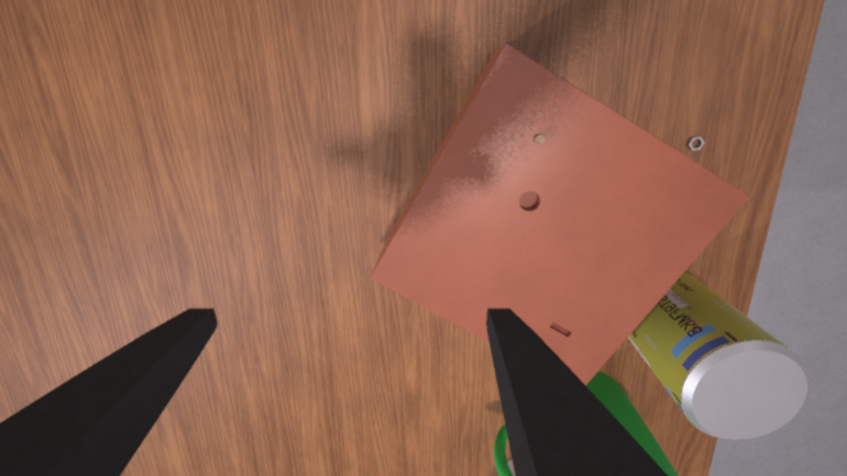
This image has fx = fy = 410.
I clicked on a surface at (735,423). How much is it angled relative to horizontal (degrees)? 0°
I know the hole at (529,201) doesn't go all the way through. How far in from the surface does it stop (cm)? 1.0cm
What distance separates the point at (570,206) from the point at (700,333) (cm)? 11.9cm
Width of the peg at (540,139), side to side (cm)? 0.5cm
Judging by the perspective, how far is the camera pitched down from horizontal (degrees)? 70°
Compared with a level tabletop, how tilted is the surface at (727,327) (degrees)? 90°
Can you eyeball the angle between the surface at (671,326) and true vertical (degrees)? 0°
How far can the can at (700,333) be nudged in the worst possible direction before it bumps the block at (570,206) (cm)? 2.4cm
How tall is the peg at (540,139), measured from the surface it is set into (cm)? 0.7cm
